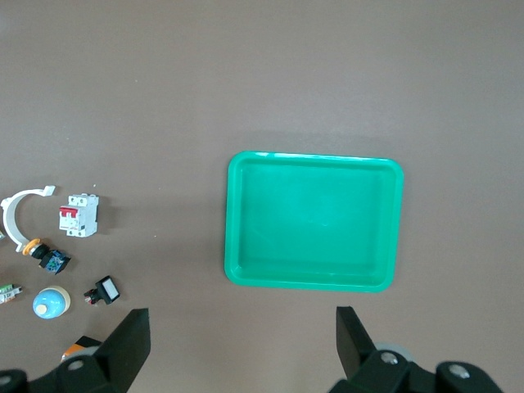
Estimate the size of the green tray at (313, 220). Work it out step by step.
Real size ≈ 33.6 cm
Edge pixels: (226, 217), (398, 226)
Size in pixels = sqrt((398 - 226)^2 + (226 - 217)^2) = 172 px
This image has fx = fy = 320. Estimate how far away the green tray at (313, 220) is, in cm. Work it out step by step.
Distance = focal length * real size / size in pixels = 320 * 33.6 / 172 = 62.5 cm
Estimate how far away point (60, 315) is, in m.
0.673
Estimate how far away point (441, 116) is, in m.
0.608
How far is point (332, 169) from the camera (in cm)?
62.5
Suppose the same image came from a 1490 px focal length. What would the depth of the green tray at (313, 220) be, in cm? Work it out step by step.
Distance = focal length * real size / size in pixels = 1490 * 33.6 / 172 = 291.1 cm
